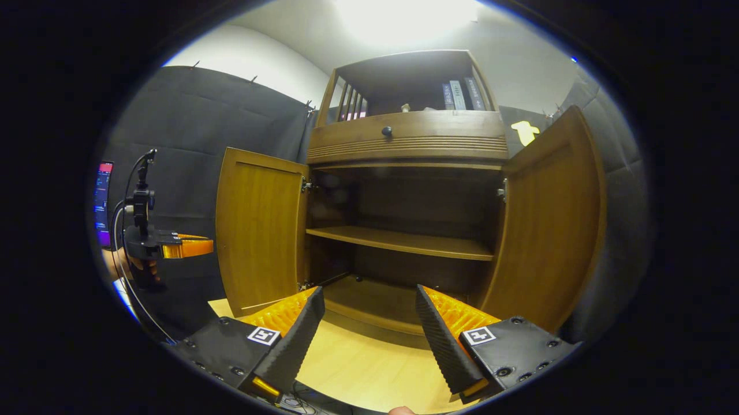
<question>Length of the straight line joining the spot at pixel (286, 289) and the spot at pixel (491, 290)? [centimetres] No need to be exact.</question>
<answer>57 centimetres</answer>
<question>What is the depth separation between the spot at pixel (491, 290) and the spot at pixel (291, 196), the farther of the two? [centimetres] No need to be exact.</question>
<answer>22 centimetres</answer>
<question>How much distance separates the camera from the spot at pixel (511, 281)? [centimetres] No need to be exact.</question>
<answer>21 centimetres</answer>
